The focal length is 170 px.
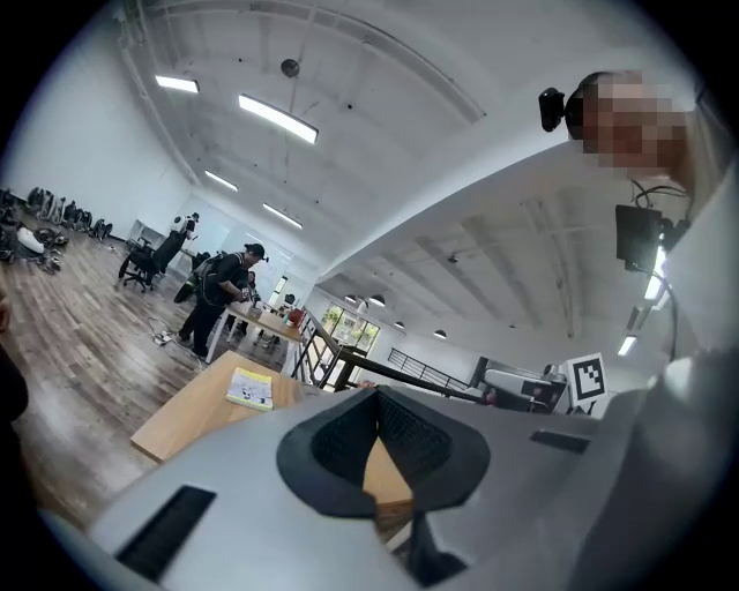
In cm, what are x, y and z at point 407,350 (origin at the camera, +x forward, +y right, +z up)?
(671.2, 136.0, -208.1)

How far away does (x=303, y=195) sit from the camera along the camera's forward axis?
4109 millimetres

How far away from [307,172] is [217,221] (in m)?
3.228

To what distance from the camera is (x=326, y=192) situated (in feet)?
11.912

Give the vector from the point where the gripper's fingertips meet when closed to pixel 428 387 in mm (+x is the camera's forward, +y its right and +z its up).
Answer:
(1588, 590, -900)

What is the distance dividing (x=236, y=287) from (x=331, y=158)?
2746 millimetres

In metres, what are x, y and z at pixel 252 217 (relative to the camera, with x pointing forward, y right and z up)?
(4.387, -3.640, 2.443)

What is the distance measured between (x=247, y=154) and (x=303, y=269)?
11.925 ft

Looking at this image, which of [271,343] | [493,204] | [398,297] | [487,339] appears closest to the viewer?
[493,204]

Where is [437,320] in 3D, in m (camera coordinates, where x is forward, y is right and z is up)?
(6.711, 2.567, -0.889)

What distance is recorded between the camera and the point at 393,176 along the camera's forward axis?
2.539 m

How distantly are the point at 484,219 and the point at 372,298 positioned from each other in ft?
11.165

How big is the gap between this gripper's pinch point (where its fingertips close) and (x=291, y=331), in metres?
2.350

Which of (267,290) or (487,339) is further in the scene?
(487,339)

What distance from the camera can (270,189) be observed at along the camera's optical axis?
425.6 centimetres

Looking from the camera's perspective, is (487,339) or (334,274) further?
(487,339)

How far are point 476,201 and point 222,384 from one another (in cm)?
153.4

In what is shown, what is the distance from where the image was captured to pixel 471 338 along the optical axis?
5.751 meters

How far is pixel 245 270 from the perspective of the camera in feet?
5.765

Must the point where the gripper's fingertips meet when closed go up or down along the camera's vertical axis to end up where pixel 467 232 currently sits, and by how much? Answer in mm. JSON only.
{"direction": "up", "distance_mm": 1264}

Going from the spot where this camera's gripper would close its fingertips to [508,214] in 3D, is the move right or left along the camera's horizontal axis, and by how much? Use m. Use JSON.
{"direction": "right", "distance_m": 2.014}

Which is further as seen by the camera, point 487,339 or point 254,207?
point 487,339

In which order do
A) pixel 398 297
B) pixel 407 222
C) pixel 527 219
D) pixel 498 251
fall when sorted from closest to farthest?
pixel 407 222, pixel 527 219, pixel 498 251, pixel 398 297

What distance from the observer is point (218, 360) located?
2.190ft

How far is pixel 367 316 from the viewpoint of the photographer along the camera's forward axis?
7.017m

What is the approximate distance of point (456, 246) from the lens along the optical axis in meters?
3.363

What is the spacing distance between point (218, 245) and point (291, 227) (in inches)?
87.22
